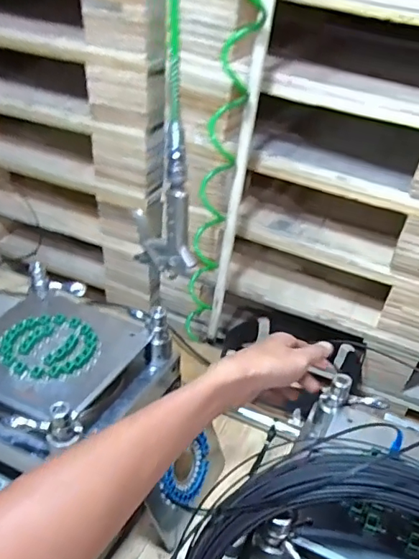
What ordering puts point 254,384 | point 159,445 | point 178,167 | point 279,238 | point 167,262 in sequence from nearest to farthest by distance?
point 159,445 → point 254,384 → point 178,167 → point 167,262 → point 279,238

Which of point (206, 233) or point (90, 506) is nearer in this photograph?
point (90, 506)

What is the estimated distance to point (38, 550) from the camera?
265mm

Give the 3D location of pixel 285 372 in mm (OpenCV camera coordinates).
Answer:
(70, 87, 449)

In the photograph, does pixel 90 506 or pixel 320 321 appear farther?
pixel 320 321

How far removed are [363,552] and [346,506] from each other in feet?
0.141

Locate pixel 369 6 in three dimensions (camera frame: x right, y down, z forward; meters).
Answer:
(0.215, -0.358, 0.749)

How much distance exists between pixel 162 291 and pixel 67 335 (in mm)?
582

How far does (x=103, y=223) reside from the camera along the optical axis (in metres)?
1.137

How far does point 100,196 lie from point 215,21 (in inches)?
16.64

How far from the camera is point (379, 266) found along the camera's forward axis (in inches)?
34.73

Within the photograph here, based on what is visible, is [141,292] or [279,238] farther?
[141,292]

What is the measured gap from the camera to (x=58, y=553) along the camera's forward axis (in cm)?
27.3

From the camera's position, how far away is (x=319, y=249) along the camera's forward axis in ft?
2.986

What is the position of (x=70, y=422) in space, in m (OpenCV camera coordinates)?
(-0.131, 0.134, 0.452)

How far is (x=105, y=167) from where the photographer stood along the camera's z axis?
1083 millimetres

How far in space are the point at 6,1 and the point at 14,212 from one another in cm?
41.9

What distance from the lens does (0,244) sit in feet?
4.381

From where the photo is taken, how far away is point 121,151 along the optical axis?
1.073m

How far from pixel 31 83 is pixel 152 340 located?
2.584ft

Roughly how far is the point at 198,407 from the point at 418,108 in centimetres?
59.9

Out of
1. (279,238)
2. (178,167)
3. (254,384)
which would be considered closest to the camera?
(254,384)

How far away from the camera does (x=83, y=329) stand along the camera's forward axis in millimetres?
581
